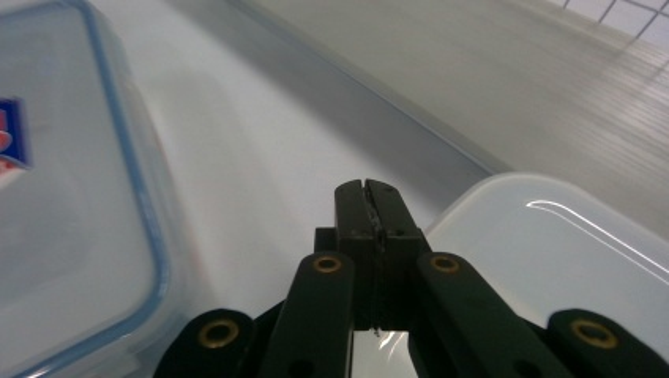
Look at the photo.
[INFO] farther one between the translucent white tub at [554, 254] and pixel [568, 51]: pixel [568, 51]
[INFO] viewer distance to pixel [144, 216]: 19 centimetres
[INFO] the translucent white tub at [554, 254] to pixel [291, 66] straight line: 21 centimetres
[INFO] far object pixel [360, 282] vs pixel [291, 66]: pixel [291, 66]
